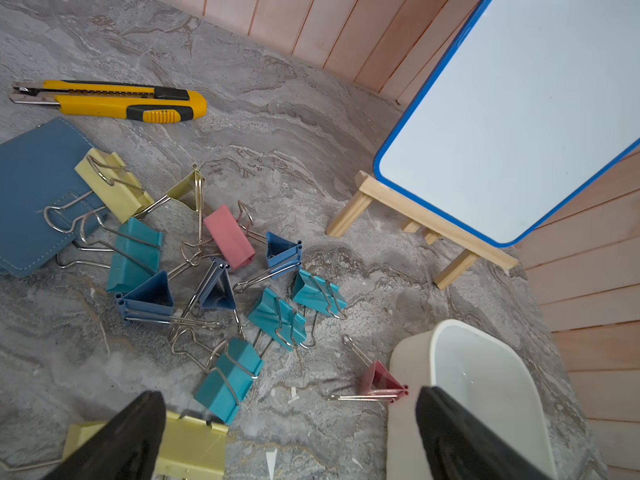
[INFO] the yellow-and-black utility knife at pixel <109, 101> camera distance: 221mm.
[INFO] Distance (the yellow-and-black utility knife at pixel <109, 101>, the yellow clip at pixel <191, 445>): 269mm.
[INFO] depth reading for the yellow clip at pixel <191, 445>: 168mm.
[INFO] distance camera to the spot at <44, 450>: 139mm.
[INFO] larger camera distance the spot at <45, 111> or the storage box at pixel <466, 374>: The storage box at pixel <466, 374>.
